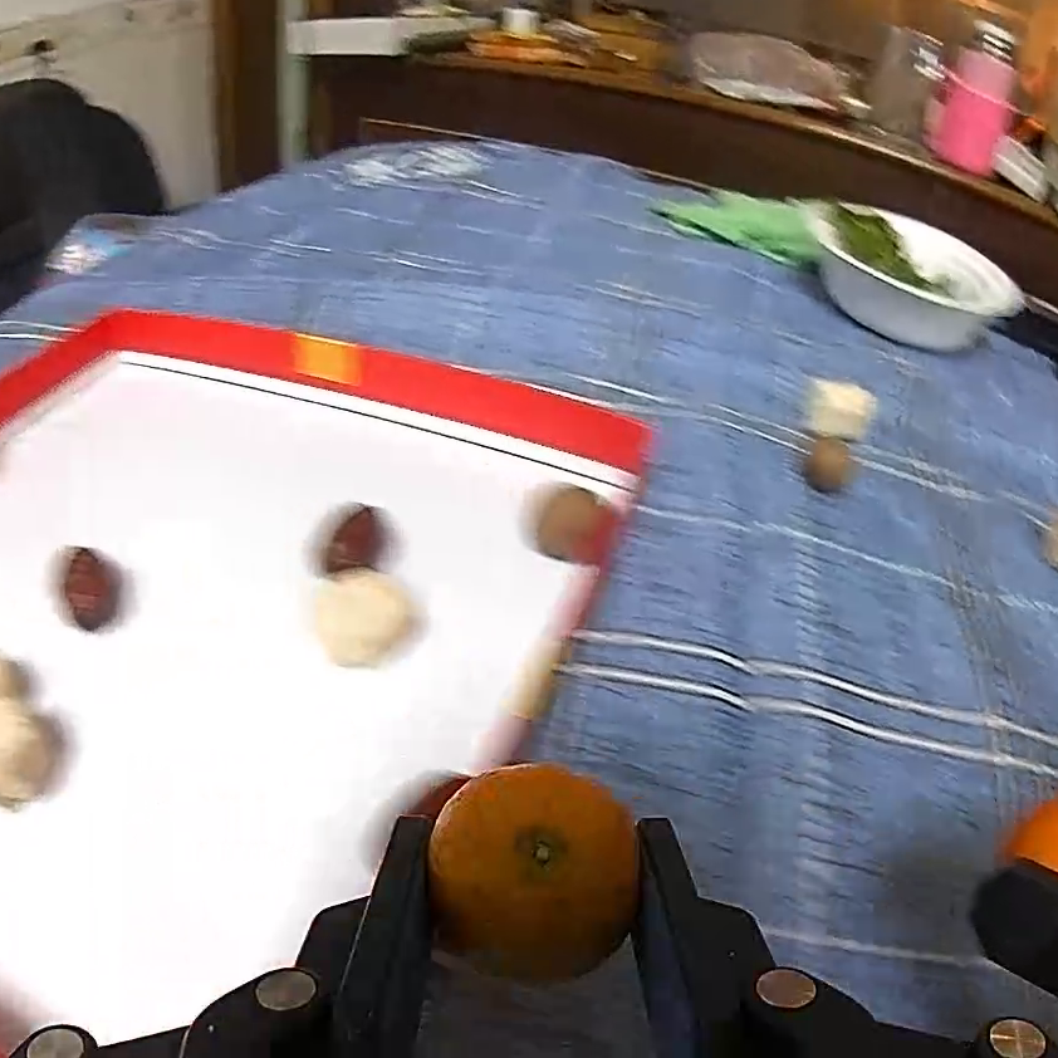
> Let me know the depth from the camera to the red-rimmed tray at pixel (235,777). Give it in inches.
7.2 inches
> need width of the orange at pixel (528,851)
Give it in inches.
1.1 inches
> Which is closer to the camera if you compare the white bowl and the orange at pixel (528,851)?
the orange
